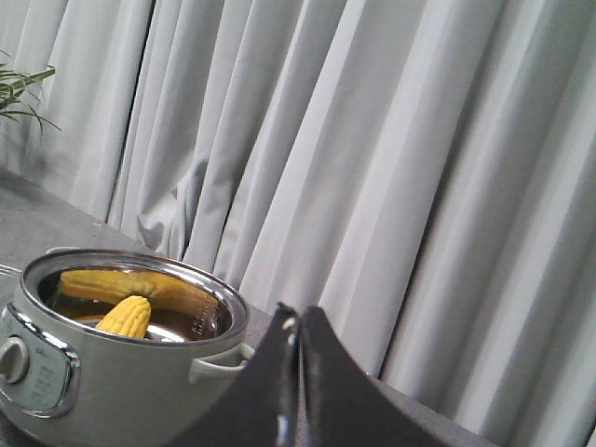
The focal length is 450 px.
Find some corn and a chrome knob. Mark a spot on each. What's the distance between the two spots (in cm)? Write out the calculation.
Corn: at (127, 320), depth: about 51.1 cm
Chrome knob: at (13, 349), depth: about 39.9 cm
Difference in the image plane: about 5.6 cm
Depth difference = 51.1 - 39.9 = 11.2 cm
Distance = sqrt(difference in the image plane^2 + depth difference^2) = sqrt(5.6^2 + 11.2^2) = 12.5 cm
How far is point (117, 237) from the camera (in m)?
1.093
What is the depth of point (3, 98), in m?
1.300
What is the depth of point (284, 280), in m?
0.888
